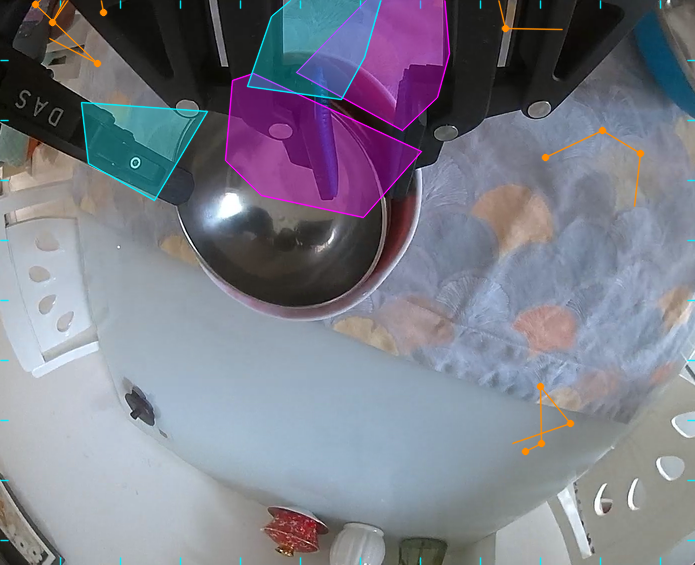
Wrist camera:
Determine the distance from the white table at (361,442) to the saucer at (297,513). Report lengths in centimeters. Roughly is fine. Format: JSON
{"value_cm": 27}
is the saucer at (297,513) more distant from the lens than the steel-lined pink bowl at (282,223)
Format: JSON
{"value": true}
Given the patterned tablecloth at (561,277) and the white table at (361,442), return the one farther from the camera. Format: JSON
{"value": "white table"}
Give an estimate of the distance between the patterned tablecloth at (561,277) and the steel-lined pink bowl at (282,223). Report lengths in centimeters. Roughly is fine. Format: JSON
{"value_cm": 19}
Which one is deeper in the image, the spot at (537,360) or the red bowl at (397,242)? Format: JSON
{"value": "spot at (537,360)"}
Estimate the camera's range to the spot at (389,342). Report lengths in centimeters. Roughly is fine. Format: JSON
{"value_cm": 23}
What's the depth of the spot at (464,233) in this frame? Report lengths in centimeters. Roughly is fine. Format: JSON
{"value_cm": 18}
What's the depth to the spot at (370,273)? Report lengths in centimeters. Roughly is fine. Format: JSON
{"value_cm": 14}
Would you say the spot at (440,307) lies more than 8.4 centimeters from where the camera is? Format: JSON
{"value": true}
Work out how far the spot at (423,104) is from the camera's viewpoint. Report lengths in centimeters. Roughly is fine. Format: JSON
{"value_cm": 7}
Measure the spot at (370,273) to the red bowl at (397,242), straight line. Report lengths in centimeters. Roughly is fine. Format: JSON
{"value_cm": 2}
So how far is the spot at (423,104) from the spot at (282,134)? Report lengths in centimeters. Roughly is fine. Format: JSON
{"value_cm": 4}
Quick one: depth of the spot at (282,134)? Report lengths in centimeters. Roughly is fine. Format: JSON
{"value_cm": 8}
